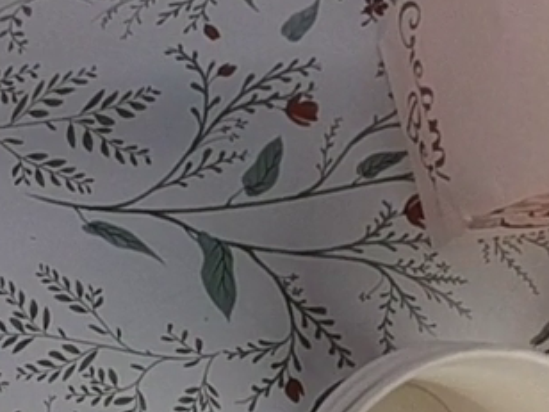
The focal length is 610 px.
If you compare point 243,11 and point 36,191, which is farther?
point 243,11

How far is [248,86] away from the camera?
29.4cm

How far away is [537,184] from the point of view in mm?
169

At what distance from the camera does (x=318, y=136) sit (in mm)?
289

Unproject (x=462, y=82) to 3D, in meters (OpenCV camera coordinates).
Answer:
(0.066, -0.044, 0.204)

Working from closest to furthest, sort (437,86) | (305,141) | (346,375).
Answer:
(437,86)
(346,375)
(305,141)

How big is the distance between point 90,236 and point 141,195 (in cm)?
3.1

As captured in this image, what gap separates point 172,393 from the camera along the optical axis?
0.258 metres

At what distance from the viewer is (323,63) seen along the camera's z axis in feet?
0.982

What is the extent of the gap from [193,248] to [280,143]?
0.065 m

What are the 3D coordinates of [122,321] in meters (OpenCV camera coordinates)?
(-0.069, 0.052, 0.264)

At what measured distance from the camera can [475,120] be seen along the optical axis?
0.653 ft

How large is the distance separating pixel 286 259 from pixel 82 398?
11.2 cm

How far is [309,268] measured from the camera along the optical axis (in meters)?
0.274

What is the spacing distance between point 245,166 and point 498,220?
0.120 metres

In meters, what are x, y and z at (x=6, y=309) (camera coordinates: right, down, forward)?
(-0.125, 0.047, 0.262)

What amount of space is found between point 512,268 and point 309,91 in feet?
0.433

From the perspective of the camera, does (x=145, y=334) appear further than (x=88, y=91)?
No

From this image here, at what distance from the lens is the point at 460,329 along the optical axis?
0.271 metres

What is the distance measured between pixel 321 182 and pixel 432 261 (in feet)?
0.209

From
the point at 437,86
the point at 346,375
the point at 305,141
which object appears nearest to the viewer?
the point at 437,86

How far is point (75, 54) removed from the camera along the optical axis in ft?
0.965

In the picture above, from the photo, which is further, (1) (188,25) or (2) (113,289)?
(1) (188,25)
